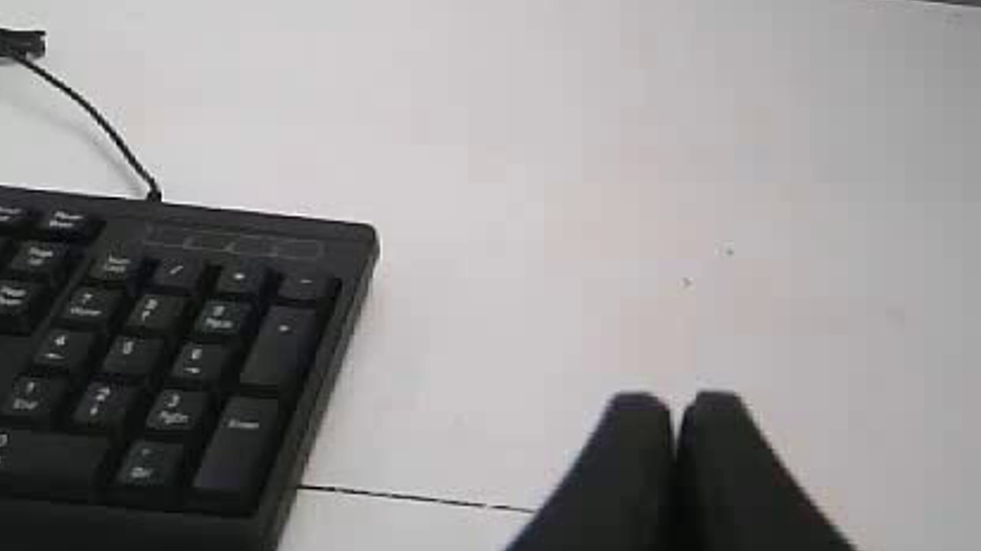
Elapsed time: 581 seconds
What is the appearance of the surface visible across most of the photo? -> A plain, whitish, flat surface
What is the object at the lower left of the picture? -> A black computer keyboard
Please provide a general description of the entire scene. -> A black computer keyboard, only partly in view, rests on a pale surface at the left, with a dark cable extending from its back edge. Two dark gripper fingers reach into the frame from the bottom, close together. The rest of the surface is largely empty, apart from a few small specks and a thin dark line near the bottom.
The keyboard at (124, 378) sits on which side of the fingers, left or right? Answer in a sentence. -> It's left for the keyboard at (124, 378).
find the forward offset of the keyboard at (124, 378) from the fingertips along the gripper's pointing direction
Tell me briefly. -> Looks like 190 millimeters.
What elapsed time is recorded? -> The recorded elapsed time is 581 seconds.
